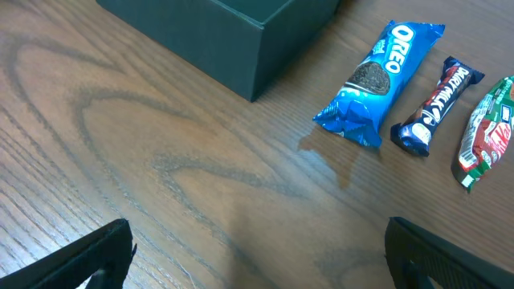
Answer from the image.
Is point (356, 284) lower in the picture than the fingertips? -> yes
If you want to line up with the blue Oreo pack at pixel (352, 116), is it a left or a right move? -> right
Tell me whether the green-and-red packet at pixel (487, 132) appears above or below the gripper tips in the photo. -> above
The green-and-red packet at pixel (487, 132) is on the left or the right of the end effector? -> right
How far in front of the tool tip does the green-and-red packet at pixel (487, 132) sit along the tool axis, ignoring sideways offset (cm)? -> 13
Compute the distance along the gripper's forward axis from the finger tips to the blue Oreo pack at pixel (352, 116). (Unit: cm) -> 12
